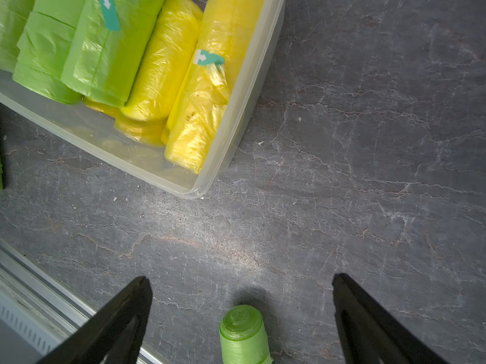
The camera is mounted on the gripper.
**fingertips to the green roll near 242,332 under 300 mm?**
yep

**Say the move that gets the fingers lined up with the yellow roll near 230,17. Answer in millimeters.**
left: 8 mm, up: 117 mm

**How far ahead of the fingertips, along the approach axis, is the yellow roll near 230,17? Answer in millimeters.**
~109 mm

